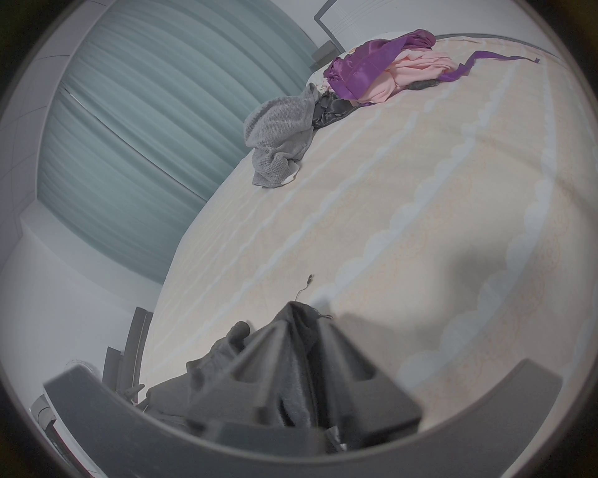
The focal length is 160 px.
What's the z-distance of the surface at column 419, row 226 from the camera (centimeters)? Round it.
Answer: 10 centimetres.
Would you say the surface at column 271, row 245 or the surface at column 167, row 199 is farther from the camera?
Answer: The surface at column 167, row 199.
Estimate depth: the surface at column 358, row 186. Report lengths in centimeters. Round it.
Answer: 15 centimetres.
Depth reading at the surface at column 271, row 172 (centimeters)? Round it.
Answer: 25 centimetres.
Depth of the surface at column 165, row 178 from the viewer (centimeters)? Round it.
Answer: 115 centimetres.
